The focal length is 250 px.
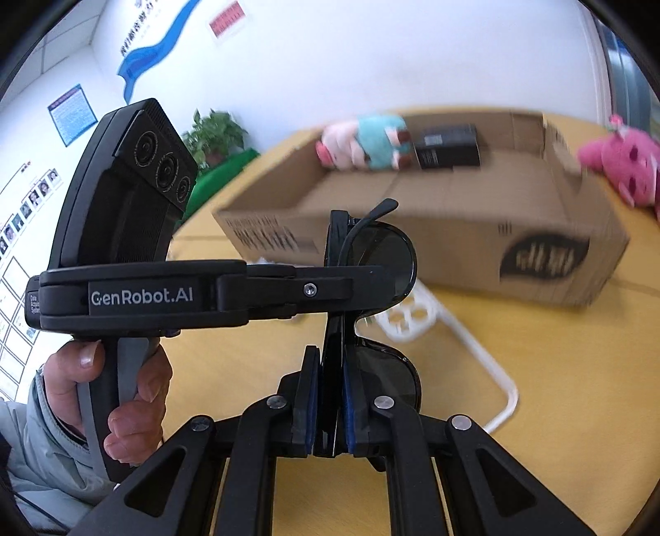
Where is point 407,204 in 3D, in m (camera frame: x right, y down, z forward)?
(0.100, -0.106, 0.308)

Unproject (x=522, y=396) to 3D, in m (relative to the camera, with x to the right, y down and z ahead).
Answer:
(0.134, 0.078, 0.127)

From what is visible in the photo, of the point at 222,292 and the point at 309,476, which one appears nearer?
the point at 222,292

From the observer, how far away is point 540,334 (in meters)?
0.147

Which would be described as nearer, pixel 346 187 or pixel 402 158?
pixel 402 158

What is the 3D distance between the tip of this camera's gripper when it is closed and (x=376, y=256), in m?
0.059

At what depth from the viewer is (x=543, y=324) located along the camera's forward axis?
15.0 cm

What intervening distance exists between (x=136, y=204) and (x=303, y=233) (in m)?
0.165

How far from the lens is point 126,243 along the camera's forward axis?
8.8cm

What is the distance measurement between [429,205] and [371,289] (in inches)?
9.52

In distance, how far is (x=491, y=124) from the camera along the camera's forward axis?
1.009ft

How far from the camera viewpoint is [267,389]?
211 millimetres

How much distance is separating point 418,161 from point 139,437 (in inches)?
17.73

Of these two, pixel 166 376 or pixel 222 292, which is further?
pixel 166 376

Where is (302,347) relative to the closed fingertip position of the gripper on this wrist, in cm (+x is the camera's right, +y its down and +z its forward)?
(-2.7, 2.1, 9.9)

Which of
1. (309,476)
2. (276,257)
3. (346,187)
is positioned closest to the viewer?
(309,476)

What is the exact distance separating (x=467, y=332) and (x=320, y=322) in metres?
0.134

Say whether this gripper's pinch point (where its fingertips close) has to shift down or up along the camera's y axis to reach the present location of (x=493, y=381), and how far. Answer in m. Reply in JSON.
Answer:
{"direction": "down", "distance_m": 0.032}

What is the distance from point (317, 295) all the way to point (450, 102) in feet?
3.140

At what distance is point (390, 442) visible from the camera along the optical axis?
0.063m

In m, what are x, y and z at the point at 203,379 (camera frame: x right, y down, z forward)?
(-0.142, 0.105, 0.245)

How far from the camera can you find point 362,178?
40.2 centimetres

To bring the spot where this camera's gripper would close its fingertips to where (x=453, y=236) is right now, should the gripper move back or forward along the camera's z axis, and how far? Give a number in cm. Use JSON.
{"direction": "forward", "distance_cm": 3.0}

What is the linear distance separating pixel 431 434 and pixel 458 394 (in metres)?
0.107

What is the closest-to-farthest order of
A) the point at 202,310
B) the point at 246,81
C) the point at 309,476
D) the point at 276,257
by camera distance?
the point at 202,310
the point at 309,476
the point at 276,257
the point at 246,81

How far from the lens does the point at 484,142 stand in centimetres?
34.0

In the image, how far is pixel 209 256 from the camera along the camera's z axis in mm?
444
